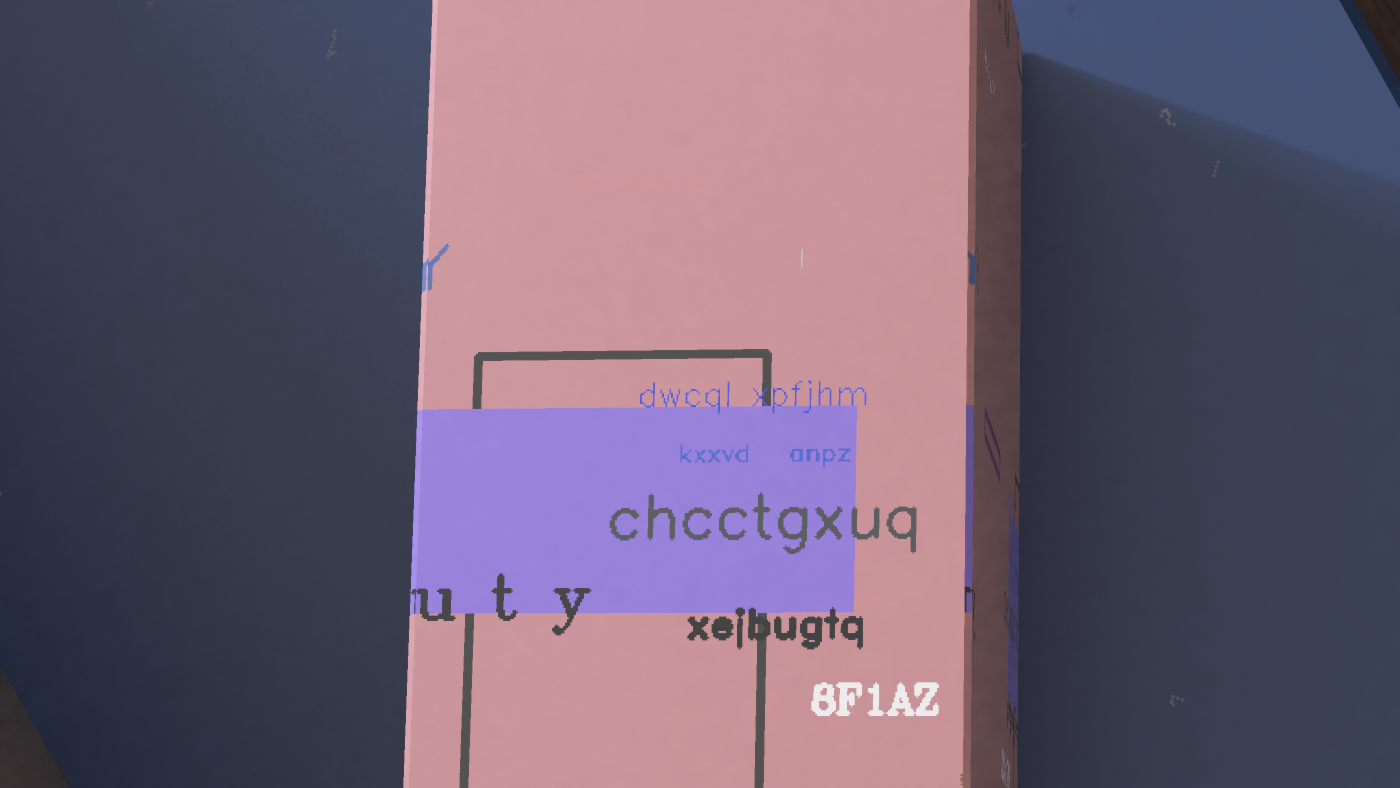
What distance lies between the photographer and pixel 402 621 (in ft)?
1.954

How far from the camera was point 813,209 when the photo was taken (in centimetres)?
52.0

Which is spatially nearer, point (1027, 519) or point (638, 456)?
point (638, 456)

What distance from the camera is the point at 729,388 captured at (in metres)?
0.516

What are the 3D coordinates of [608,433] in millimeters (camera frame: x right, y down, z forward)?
(-11, 5, 517)

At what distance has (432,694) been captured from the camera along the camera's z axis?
1.683ft

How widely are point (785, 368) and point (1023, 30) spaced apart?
0.104 meters

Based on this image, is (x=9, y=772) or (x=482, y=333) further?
(x=9, y=772)

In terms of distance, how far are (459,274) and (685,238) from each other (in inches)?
1.06

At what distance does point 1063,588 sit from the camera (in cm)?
58.4

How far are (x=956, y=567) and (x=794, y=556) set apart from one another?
0.019m

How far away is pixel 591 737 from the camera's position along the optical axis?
509 mm

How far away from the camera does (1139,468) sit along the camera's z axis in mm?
587

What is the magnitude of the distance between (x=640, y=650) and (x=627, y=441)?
0.025 metres

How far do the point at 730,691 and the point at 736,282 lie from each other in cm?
4.8

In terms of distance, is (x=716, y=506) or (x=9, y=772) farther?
(x=9, y=772)

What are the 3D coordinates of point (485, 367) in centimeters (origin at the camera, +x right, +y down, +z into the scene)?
(-2.5, -0.3, 52.1)

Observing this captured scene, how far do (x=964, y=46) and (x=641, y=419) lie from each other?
0.058 metres

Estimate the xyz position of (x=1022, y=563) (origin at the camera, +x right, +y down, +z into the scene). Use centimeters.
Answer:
(4.2, 2.2, 58.6)

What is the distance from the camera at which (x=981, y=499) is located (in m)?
0.523

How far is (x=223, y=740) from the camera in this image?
0.595m
